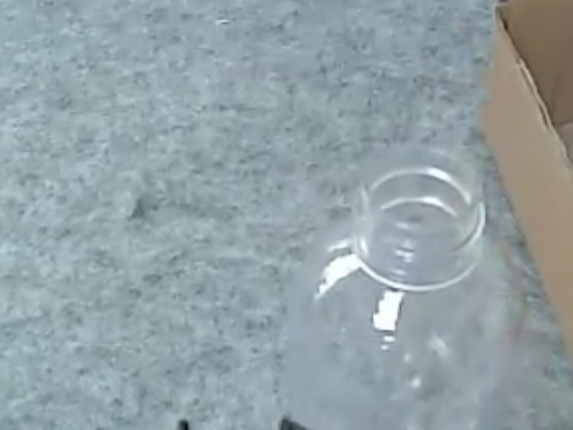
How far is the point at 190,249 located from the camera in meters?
0.271

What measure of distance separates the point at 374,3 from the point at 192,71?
0.074 meters

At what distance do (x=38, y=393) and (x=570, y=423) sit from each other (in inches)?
5.72

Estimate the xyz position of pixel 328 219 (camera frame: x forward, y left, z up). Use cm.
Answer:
(27.8, -1.3, -0.1)

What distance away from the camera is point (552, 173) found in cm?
25.1

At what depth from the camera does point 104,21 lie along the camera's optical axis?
1.123ft

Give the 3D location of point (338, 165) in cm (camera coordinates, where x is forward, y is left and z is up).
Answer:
(29.1, -1.7, 1.6)

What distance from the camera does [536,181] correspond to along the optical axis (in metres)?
0.263

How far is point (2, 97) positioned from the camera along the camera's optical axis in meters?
0.320

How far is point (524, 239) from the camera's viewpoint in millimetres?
275

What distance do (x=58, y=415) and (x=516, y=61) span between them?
166 mm

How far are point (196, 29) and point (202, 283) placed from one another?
0.115 metres

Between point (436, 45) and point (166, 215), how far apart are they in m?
0.118

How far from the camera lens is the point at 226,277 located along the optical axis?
265mm

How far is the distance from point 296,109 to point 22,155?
9.2 centimetres

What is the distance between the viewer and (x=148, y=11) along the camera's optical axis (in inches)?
13.59

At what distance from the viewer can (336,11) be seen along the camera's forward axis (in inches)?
13.42

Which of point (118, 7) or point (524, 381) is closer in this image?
point (524, 381)

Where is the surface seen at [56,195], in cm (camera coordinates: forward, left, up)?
(28.9, 7.3, 0.6)
